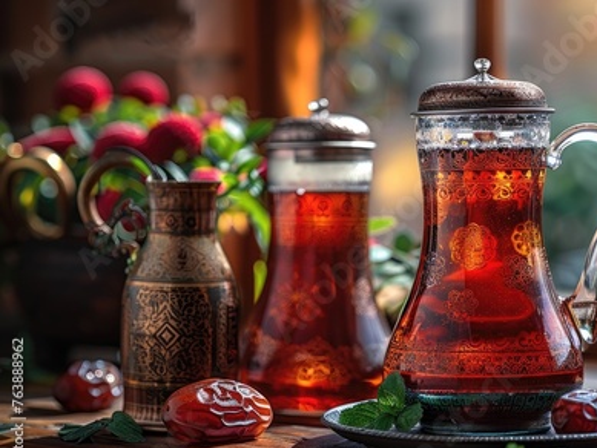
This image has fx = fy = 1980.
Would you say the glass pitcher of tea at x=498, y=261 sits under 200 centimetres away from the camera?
yes
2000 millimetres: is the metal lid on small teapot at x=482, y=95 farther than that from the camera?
no
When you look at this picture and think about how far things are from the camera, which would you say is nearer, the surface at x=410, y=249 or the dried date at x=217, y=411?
dried date at x=217, y=411
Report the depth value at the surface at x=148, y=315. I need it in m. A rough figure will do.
0.86
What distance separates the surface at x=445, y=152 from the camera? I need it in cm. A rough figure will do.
80
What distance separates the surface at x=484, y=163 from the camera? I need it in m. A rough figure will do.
0.79
